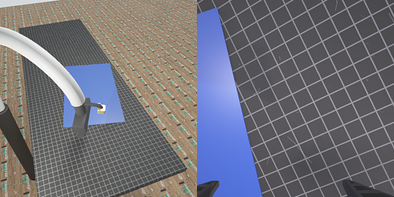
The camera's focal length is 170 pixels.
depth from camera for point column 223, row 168 about 23.5 centimetres
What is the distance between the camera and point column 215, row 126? about 23.3 centimetres
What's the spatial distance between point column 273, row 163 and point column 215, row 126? about 9.5 centimetres
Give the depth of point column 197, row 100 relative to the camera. about 23.4 centimetres
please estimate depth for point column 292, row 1 about 20.7 centimetres
